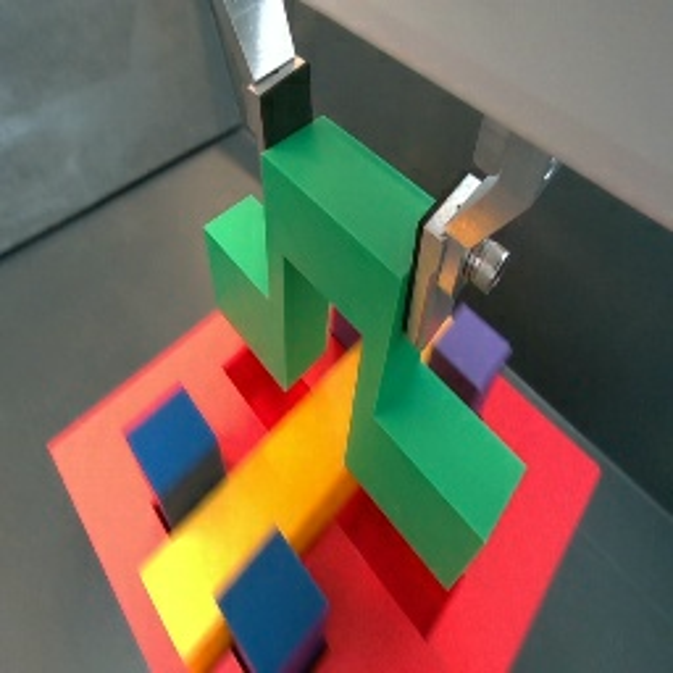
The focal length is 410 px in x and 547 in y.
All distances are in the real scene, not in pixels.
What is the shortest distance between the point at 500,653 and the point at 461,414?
105 mm

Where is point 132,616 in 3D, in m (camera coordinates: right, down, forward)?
(-0.093, 0.100, 0.192)

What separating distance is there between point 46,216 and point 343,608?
0.384m

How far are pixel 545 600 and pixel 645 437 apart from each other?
11.4 centimetres

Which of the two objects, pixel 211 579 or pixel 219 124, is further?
pixel 219 124

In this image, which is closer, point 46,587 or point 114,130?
point 46,587

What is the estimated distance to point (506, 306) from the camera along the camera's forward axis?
0.331 m

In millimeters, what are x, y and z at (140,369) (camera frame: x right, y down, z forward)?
(-149, 20, 324)

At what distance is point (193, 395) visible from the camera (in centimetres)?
25.3

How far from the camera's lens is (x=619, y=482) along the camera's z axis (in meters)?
0.298

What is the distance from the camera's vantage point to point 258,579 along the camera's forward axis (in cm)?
15.2

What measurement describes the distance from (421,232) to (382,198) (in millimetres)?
27

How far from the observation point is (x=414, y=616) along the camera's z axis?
23.8 centimetres

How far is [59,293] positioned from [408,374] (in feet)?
1.111

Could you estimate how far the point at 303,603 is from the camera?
0.149 meters

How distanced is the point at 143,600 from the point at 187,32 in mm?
452

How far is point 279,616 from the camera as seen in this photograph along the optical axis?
0.480ft

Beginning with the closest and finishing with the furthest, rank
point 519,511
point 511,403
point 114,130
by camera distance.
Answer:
point 519,511
point 511,403
point 114,130

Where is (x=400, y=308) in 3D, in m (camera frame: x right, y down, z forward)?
(0.021, -0.006, 0.118)

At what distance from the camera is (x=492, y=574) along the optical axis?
0.690 feet

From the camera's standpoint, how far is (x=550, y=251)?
296mm

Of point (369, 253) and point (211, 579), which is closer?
point (369, 253)

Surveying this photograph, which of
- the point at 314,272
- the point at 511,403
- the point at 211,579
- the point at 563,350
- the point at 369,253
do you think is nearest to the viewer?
the point at 369,253
